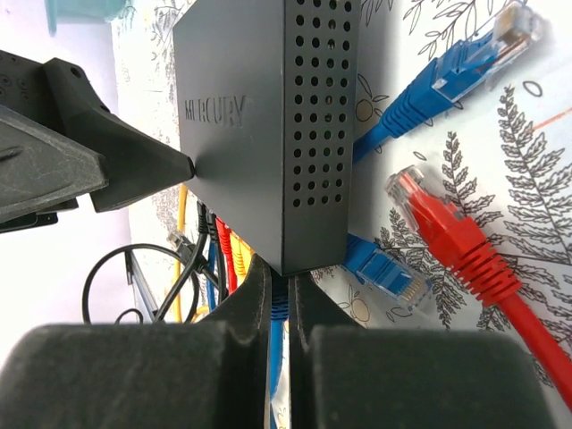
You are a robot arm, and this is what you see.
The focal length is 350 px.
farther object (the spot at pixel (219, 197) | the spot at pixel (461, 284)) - the spot at pixel (219, 197)
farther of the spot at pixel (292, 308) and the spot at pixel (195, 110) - the spot at pixel (195, 110)
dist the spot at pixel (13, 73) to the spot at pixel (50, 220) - 0.086 metres
